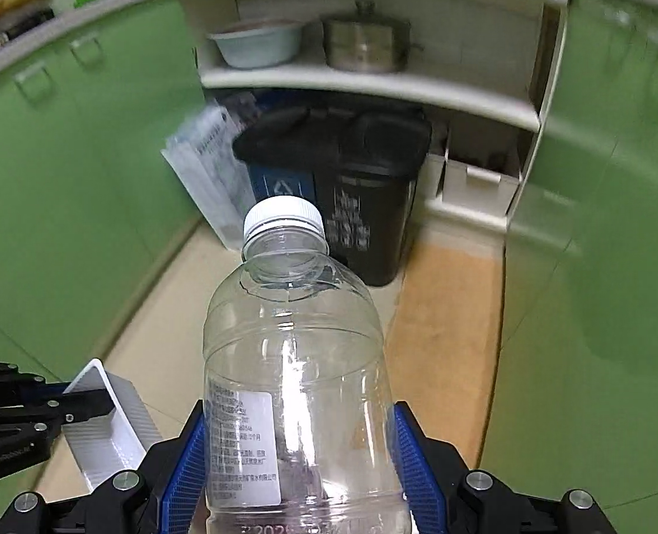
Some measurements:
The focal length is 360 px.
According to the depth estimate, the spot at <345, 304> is 106 millimeters from the camera.
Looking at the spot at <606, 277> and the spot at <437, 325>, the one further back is the spot at <437, 325>.
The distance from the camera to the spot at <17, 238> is 503 millimeters.
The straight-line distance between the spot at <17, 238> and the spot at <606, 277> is 926 millimeters.
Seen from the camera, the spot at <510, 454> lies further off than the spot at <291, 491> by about 378 millimeters.
